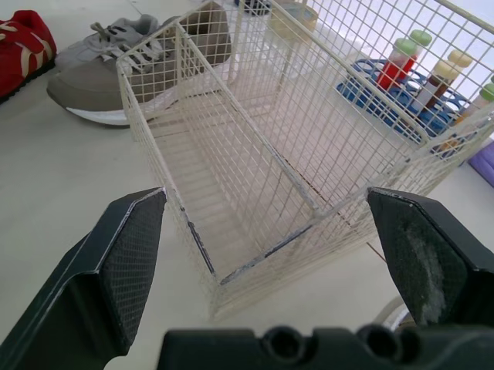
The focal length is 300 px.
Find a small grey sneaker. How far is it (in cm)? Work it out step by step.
Position in the image: (124, 31)
Edge pixels: (58, 54), (155, 18)
Apparent span = √((155 - 58)² + (54 - 18)²) = 103 px
Actual span ≈ 14.0 cm
Distance = focal length · actual span / apparent span = 300 · 14.0 / 103 = 40.8 cm
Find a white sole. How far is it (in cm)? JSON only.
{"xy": [151, 108], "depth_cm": 38.4}
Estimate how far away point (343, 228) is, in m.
0.26
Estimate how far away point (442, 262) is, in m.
0.07
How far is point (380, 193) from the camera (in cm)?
9.4
